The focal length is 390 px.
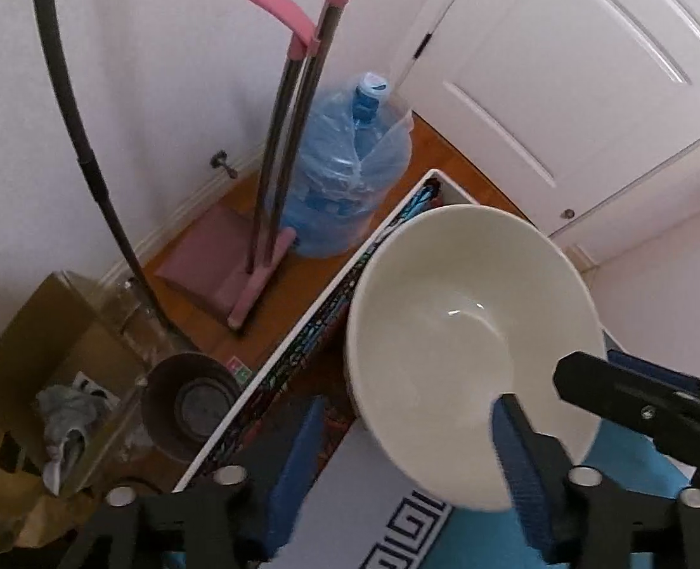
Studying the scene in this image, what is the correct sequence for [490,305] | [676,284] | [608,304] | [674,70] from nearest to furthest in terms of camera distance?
[490,305] → [674,70] → [676,284] → [608,304]

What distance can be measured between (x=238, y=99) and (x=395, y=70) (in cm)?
58.8

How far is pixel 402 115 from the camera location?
2.038ft

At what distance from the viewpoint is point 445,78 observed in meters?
0.947

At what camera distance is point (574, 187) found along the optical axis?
0.932 meters

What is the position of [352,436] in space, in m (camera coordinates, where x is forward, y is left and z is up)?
(0.131, 0.000, -0.053)

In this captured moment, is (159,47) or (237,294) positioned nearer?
(159,47)

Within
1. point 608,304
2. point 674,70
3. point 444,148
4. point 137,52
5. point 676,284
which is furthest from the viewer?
point 444,148

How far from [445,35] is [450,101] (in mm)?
207

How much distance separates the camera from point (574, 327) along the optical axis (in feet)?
0.442

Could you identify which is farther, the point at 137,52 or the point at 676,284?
the point at 676,284

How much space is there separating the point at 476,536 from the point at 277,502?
0.106 metres

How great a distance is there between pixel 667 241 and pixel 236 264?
1069 millimetres

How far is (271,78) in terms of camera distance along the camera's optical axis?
62.0 centimetres

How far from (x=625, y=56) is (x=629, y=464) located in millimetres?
861

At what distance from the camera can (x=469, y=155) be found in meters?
1.100

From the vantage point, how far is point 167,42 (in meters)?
0.361

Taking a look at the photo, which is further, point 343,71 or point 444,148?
point 444,148

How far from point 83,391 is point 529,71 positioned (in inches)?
47.84

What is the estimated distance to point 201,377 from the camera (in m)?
0.703

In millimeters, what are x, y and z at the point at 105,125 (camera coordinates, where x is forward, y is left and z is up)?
(382, 306, 194)

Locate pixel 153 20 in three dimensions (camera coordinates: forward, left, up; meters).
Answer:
(0.313, 0.226, 0.285)

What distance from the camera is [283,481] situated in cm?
7.8
